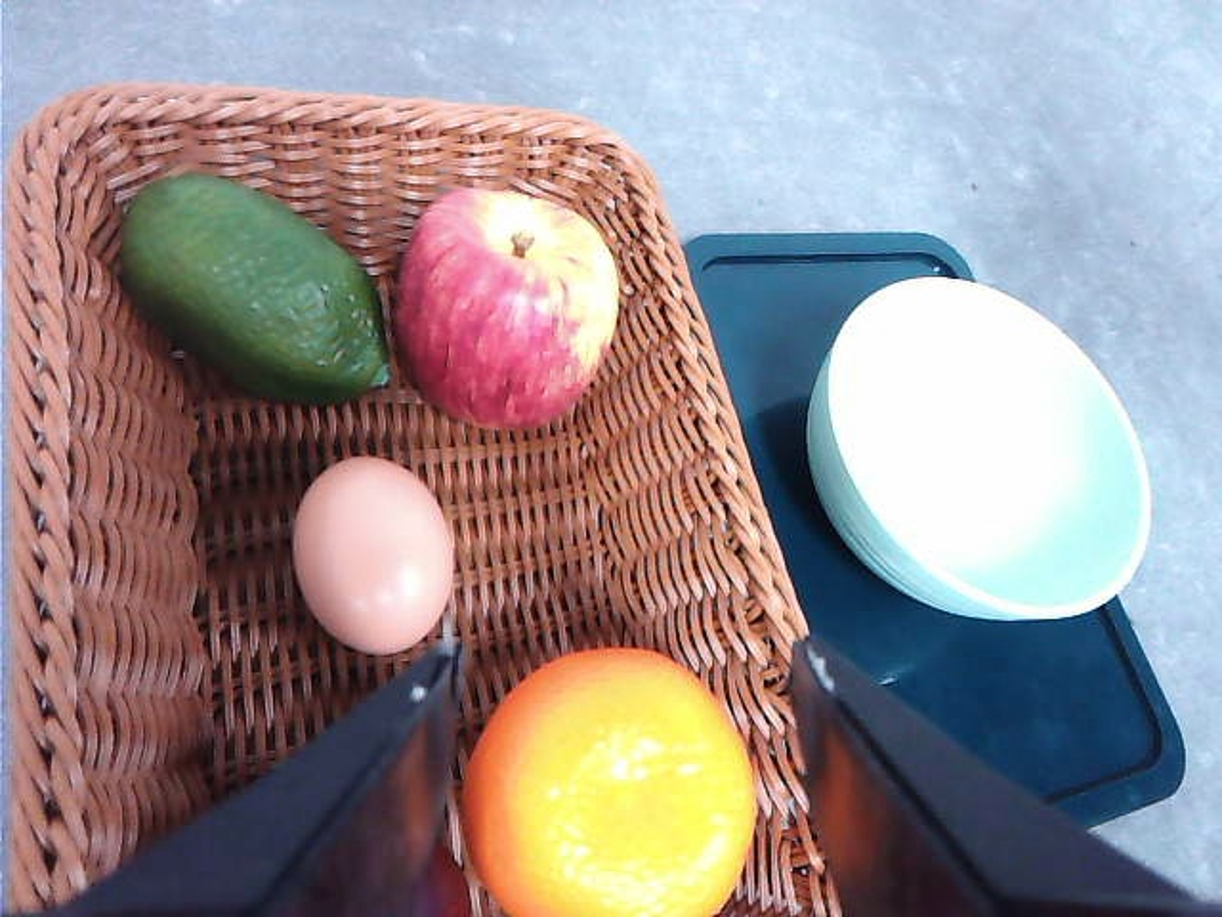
Prompt: the red-yellow apple at column 506, row 310 how wide
Answer in meters. Just the number.
Response: 0.066

Prompt: The green avocado: how wide, in meters? Just the number.
Response: 0.052

Prompt: 0.08 m wide hole, the egg pass or not
Response: Yep

